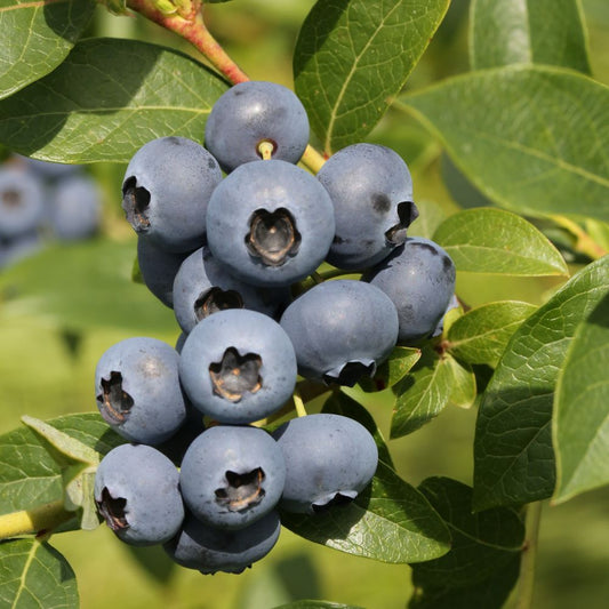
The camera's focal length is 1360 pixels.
Operator: Ranking the blueberry cluster at pixel (256, 328) and the spot at (498, 267) by distance from the camera, which comes out farther? Use a full sentence.
Robot: Out of the blueberry cluster at pixel (256, 328) and the spot at (498, 267), the one further from the camera is the spot at (498, 267).
Operator: camera to the oval green leaf at pixel (378, 523) distance pls
Give it in m. Use a full sentence.
Robot: The camera is separated from the oval green leaf at pixel (378, 523) by 0.185 m.
Operator: Tell me which of the blueberry at pixel (270, 223) and the spot at (162, 57) sits nearer to the lens. Use a full sentence.
Robot: Of the two, the blueberry at pixel (270, 223) and the spot at (162, 57), the one nearest the camera is the blueberry at pixel (270, 223).
Operator: What's the distance to the blueberry calyx at pixel (272, 237) from the camera position? Give it in m. Use a full sentence.
Robot: From the viewpoint of this photo, the blueberry calyx at pixel (272, 237) is 0.171 m away.
Operator: How far are the blueberry calyx at pixel (272, 237) and the oval green leaf at pixel (378, 523) from each other? Give it in m. Use a full sentence.
Robot: The blueberry calyx at pixel (272, 237) and the oval green leaf at pixel (378, 523) are 0.043 m apart.
Operator: What distance separates the spot at (334, 195) from the camera? Give it in m. Use a full sentence.
Robot: Seen from the camera, the spot at (334, 195) lies at a depth of 0.180 m.
Operator: Estimate depth: the spot at (456, 339). Give it in m. Use a full sentence.
Robot: In camera coordinates, the spot at (456, 339) has a depth of 0.204 m.
Operator: I'd like to know the distance between the spot at (456, 339) and the blueberry cluster at pixel (256, 328). Give it in m. Use a full sentence.
Robot: As the crow flies, the spot at (456, 339) to the blueberry cluster at pixel (256, 328) is 0.047 m.
